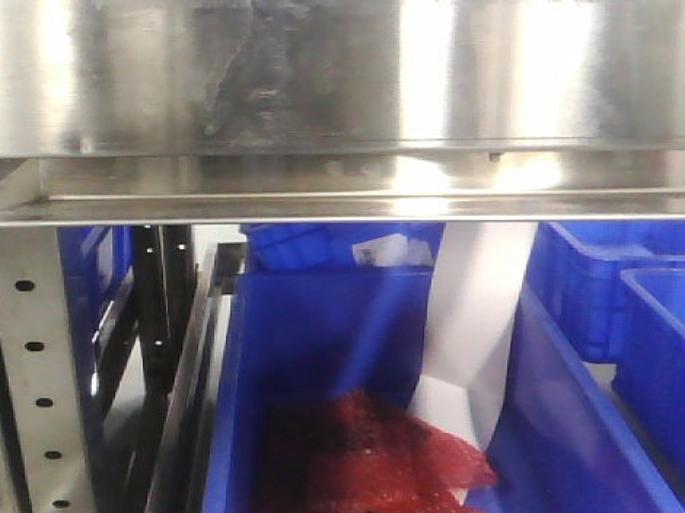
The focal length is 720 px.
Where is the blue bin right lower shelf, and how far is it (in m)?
(676, 367), 0.802 m
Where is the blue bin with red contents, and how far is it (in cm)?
(279, 337), 92.0 cm
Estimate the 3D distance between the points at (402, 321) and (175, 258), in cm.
49.4
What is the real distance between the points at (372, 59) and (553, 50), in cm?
7.1
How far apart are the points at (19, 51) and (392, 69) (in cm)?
14.8
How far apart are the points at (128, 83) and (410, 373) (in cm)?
75.4
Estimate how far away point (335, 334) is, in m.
0.916
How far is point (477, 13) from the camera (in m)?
0.279
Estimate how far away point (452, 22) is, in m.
0.280
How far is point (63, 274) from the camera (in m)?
0.478
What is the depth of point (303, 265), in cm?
95.0
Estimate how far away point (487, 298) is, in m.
0.856
